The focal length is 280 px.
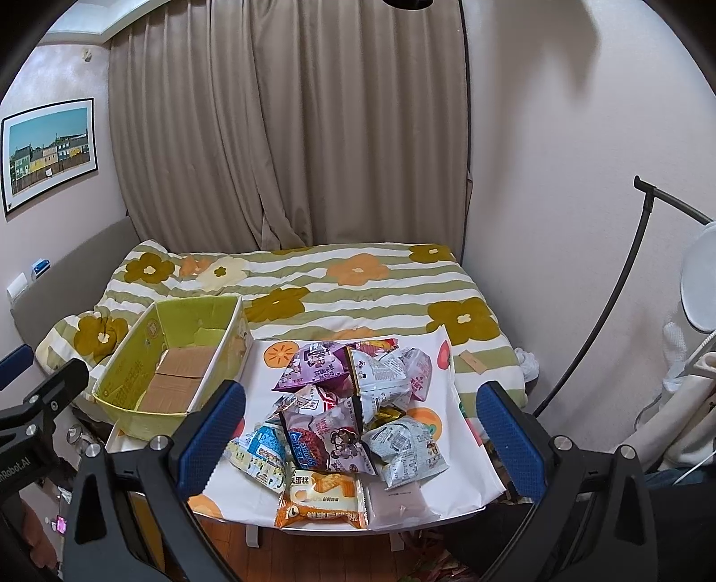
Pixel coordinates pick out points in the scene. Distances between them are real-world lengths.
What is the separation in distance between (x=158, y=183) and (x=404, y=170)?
57.64 inches

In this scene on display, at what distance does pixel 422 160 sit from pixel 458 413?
4.426 feet

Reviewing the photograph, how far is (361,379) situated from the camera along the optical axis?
378 millimetres

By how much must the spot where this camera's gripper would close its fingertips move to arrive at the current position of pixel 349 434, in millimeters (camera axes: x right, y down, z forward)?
(-11, 123, 184)

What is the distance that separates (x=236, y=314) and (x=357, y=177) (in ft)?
3.68

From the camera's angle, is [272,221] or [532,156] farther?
[272,221]

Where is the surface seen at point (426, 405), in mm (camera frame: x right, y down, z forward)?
(120, 175, 448)

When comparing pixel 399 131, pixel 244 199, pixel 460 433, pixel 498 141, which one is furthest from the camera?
pixel 244 199

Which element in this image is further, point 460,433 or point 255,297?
point 255,297

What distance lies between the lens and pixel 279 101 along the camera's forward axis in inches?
42.40

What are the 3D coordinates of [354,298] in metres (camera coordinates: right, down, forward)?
(-0.013, -0.025, 1.067)

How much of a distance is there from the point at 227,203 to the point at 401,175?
3.297 feet

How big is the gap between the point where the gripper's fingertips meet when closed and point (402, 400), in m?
0.30

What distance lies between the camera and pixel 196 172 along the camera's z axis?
126.8 centimetres

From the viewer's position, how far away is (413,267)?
1236mm

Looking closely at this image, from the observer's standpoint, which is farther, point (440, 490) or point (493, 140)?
point (493, 140)

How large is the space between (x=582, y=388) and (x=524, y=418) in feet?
2.56

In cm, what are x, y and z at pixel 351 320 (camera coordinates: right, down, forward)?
(-2.1, 5.3, 94.8)

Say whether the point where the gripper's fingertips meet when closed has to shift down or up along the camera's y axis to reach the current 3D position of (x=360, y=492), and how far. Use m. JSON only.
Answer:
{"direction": "down", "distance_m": 0.203}

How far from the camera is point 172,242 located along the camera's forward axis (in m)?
1.45

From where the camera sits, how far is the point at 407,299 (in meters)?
1.03

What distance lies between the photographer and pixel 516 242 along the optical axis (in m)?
0.94

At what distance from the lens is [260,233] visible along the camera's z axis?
148.5 cm

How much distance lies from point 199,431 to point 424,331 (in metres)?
0.85

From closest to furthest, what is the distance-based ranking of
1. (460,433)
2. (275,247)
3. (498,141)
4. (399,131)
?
(460,433)
(498,141)
(399,131)
(275,247)

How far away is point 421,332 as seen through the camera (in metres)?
0.87

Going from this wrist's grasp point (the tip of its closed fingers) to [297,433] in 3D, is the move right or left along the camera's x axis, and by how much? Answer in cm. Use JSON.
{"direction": "left", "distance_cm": 8.0}
